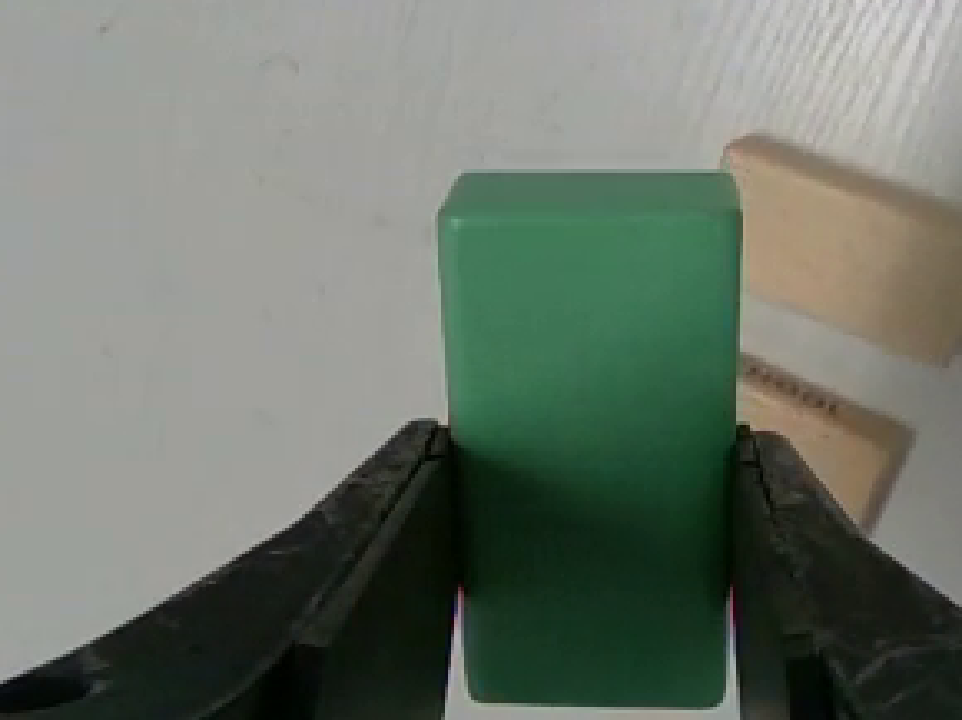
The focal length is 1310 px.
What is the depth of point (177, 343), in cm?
36.1
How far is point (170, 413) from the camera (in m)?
0.368
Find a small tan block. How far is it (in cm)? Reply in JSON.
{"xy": [893, 267], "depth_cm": 26.8}
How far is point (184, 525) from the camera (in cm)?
37.7
